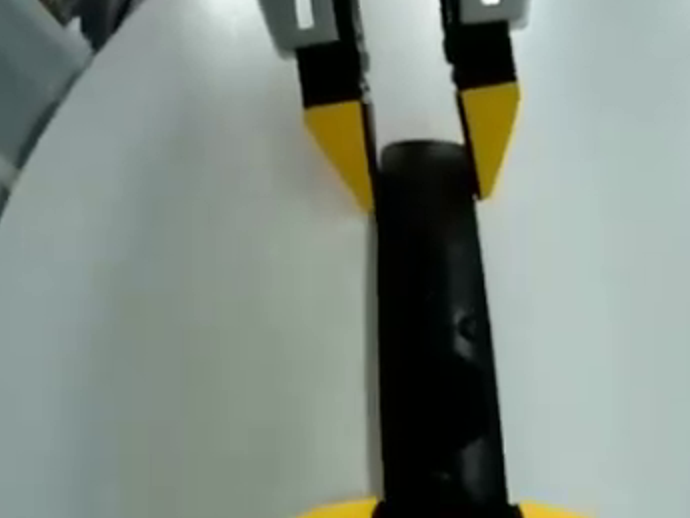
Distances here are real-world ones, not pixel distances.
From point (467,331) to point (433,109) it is 12.5 cm.
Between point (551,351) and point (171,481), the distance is 14.7 cm.
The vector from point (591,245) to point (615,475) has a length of 9.6 cm.
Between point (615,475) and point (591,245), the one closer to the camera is point (615,475).
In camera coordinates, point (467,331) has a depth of 12.5 cm.
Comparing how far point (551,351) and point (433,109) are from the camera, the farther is point (433,109).
